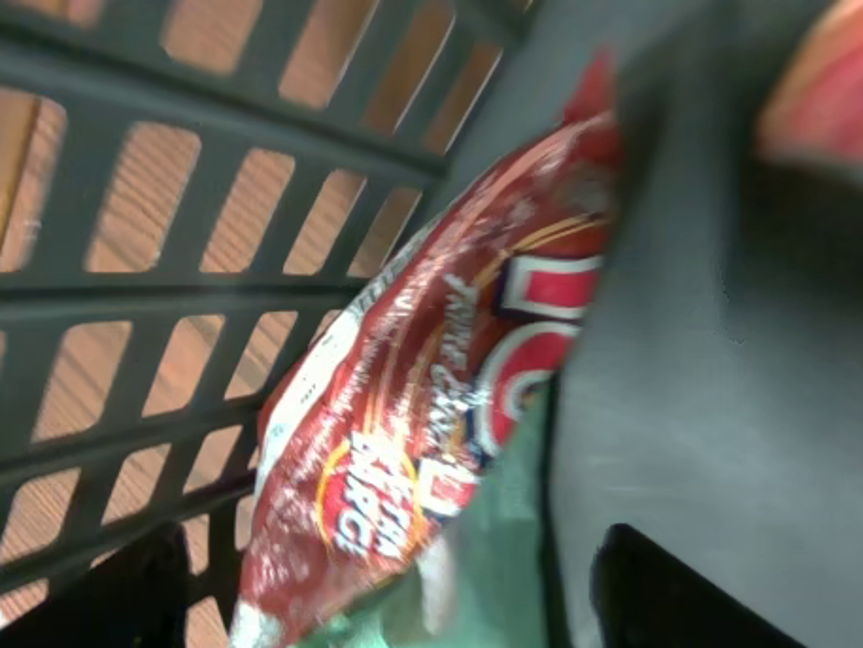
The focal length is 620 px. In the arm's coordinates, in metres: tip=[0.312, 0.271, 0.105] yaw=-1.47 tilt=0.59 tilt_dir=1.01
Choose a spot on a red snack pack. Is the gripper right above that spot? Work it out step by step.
Red snack pack: at (393, 409)
Where the gripper would land: (471, 482)
Error right in the image ≈ -0.017 m
Error up in the image ≈ 0.014 m
Image right, in the arm's axes = (cos(yaw), sin(yaw)) = (cos(-1.47), sin(-1.47)) = (0.101, -0.995)
Image up, in the arm's axes = (-sin(yaw), cos(yaw)) = (0.995, 0.101)
Move = error right × image right + error up × image up = -0.017 × (0.101, -0.995) + 0.014 × (0.995, 0.101) = (0.012, 0.018) m
Goal = tip + move = (0.312, 0.271) + (0.012, 0.018) = (0.324, 0.289) m
Length of the move = √(0.012² + 0.018²) = 0.022 m
Lined up (within 0.02 m)? 0.022 ≥ 0.02, so no
